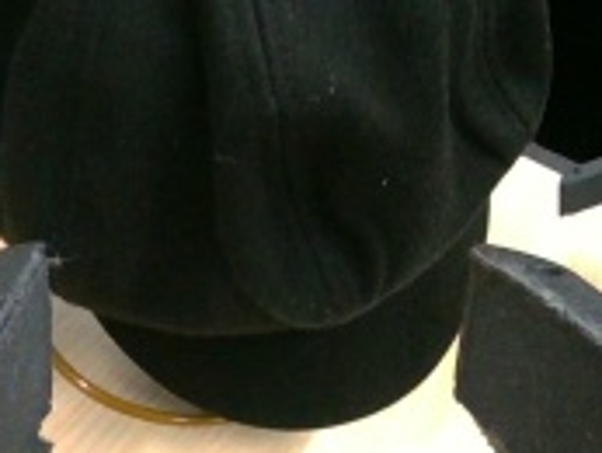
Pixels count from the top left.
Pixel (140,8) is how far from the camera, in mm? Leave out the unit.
187
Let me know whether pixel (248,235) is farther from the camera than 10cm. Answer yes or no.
Yes.
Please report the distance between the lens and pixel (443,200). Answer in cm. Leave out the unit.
23.2
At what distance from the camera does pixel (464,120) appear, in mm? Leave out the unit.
239
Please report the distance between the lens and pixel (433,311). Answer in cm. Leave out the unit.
30.0
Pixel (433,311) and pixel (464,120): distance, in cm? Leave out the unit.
8.9
